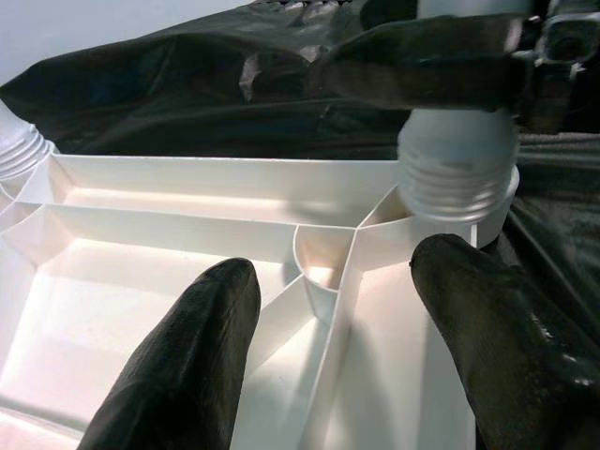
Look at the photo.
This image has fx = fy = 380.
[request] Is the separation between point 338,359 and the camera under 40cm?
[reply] Yes
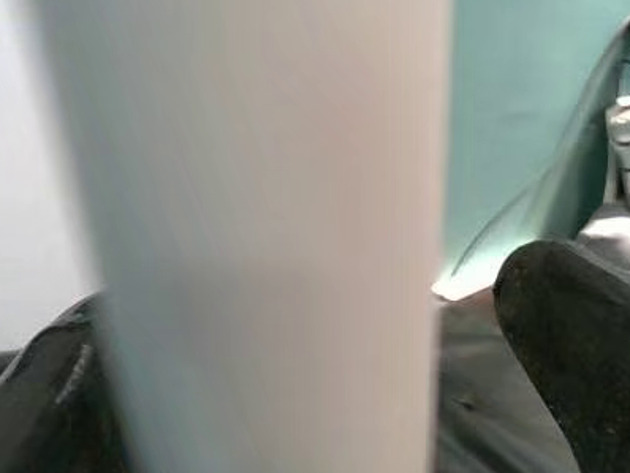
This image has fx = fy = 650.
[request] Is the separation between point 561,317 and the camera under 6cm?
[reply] No
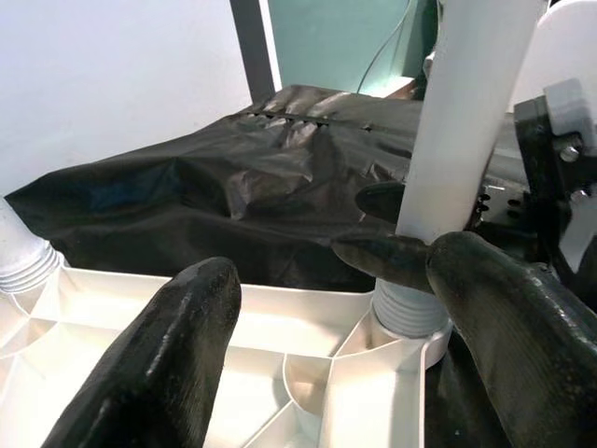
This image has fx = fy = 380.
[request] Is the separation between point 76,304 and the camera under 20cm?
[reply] No
